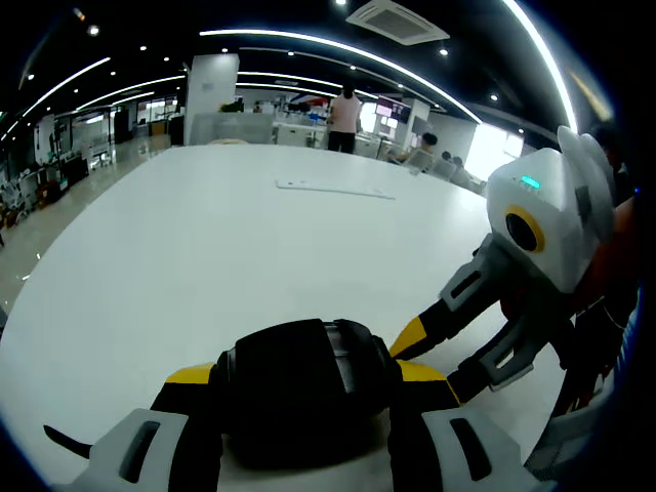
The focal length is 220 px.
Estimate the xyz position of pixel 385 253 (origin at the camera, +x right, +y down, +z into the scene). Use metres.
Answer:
(0.099, -0.008, 0.300)

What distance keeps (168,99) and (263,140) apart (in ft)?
18.08

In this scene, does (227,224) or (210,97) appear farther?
(210,97)

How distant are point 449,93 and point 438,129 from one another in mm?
1646

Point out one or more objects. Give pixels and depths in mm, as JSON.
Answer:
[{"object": "tape measure", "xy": [302, 394], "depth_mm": 60}]

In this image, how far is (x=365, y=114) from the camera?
432.9cm

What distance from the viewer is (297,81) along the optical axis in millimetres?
4482

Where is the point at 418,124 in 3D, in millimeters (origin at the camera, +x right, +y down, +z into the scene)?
(2140, -2810, 3547)

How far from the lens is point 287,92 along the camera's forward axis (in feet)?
15.36

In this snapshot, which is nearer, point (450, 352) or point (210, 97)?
point (450, 352)

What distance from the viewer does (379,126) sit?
3.23 metres

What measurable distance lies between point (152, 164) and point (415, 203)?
0.82 m

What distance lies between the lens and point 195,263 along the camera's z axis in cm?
21.3

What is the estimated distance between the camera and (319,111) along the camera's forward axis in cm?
454.9

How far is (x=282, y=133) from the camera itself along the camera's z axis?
268.3 centimetres

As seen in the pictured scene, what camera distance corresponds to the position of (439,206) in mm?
598

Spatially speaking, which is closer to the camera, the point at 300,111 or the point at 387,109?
the point at 387,109
